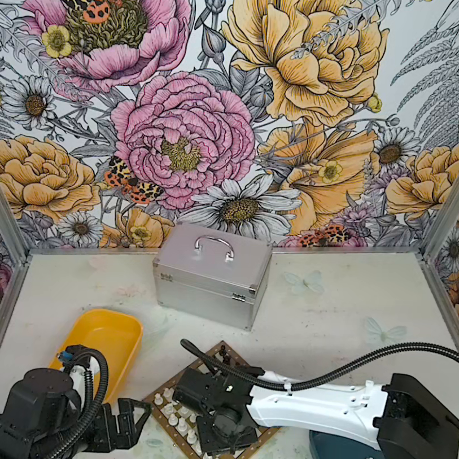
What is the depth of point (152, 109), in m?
0.971
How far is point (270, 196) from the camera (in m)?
1.146
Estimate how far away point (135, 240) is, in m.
1.272
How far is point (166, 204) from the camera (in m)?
1.168
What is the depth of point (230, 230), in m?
1.238
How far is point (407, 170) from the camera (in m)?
1.097
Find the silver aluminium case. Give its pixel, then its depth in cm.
(197, 270), 99.3 cm
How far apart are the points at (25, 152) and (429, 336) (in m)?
1.090
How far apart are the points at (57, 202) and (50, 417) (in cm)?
80.6
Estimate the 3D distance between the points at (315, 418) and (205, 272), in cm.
51.5
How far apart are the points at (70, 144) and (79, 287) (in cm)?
36.9
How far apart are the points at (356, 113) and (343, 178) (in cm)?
17.8
